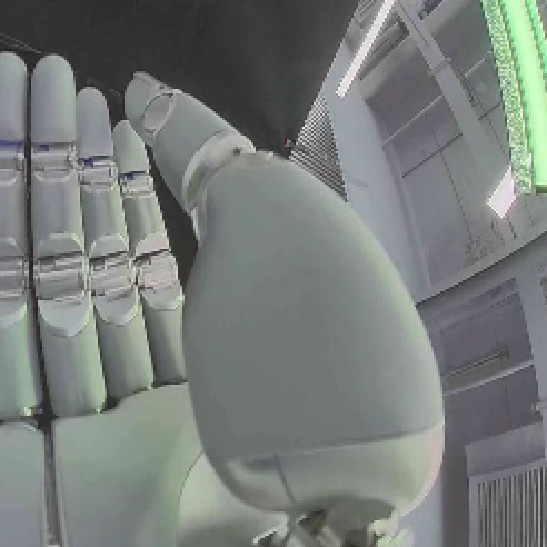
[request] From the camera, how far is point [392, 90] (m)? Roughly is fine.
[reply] 2.55
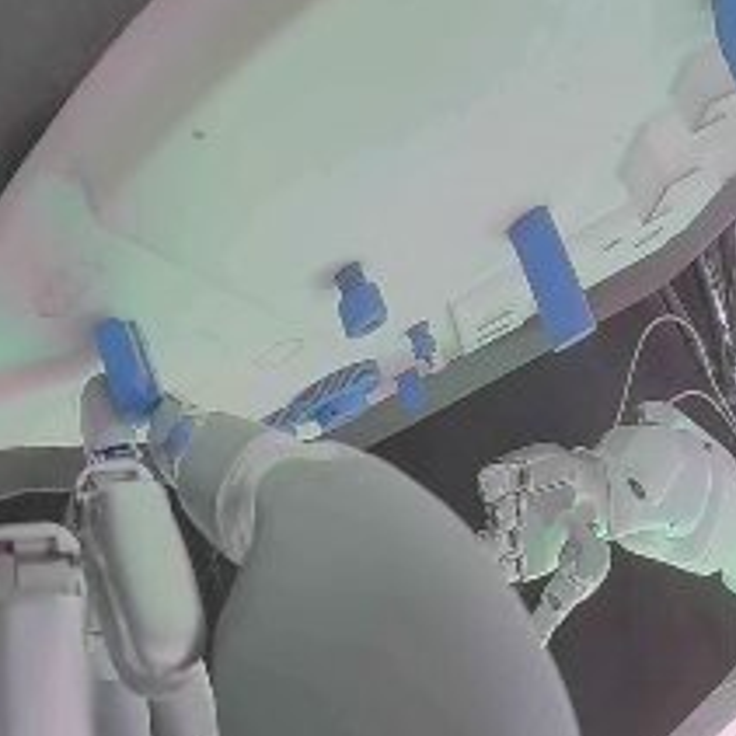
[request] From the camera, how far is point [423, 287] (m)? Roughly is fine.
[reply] 0.19
